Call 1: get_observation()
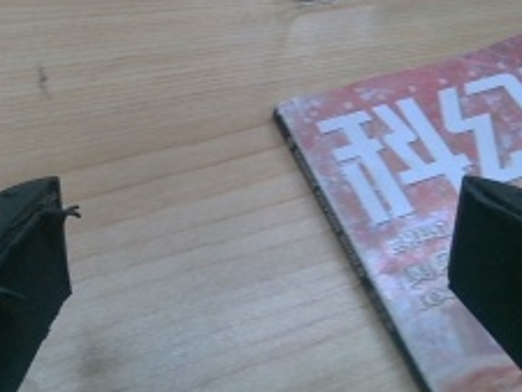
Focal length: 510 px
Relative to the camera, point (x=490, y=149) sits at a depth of 18.1 centimeters.
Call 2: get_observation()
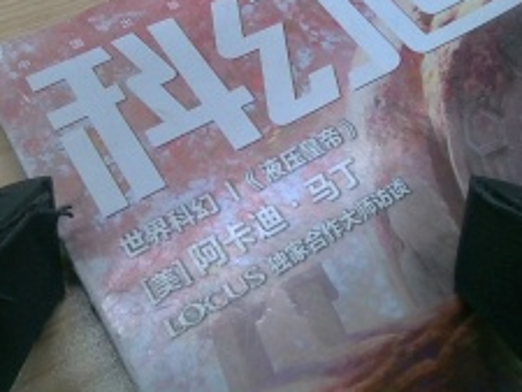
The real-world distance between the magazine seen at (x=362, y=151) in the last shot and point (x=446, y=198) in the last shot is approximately 2.1 centimeters.
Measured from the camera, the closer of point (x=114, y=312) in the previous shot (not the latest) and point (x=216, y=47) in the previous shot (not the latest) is point (x=114, y=312) in the previous shot (not the latest).
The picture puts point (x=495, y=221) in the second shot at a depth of 8.5 centimeters.
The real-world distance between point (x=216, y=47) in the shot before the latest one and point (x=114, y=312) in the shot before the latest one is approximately 11.0 centimeters.
